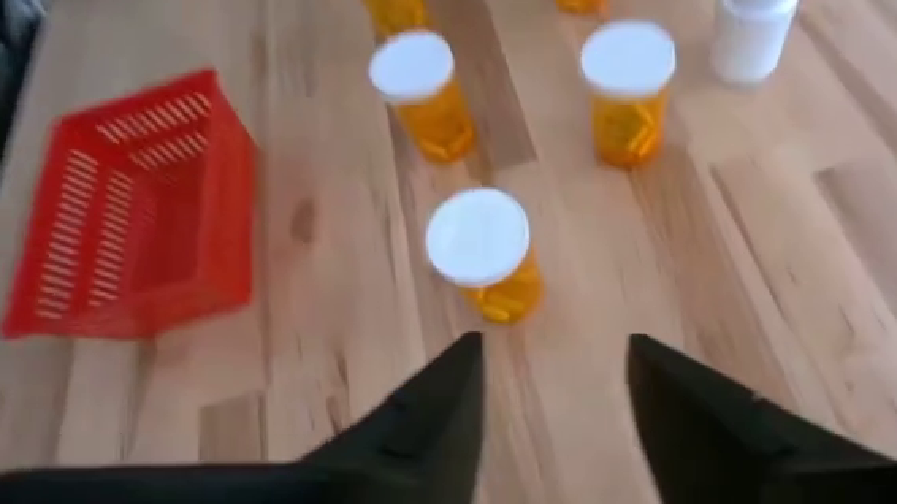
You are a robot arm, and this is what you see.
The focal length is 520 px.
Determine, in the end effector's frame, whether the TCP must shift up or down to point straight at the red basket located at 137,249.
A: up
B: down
B

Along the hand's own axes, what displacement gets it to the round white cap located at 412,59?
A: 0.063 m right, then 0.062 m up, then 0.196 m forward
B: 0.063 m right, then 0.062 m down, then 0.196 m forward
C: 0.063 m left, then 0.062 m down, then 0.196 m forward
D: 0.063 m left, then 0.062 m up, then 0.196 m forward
D

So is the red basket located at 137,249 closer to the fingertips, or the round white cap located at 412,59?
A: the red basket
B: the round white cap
B

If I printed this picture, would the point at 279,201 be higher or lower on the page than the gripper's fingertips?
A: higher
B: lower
A

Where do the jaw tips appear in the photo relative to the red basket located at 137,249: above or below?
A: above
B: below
B

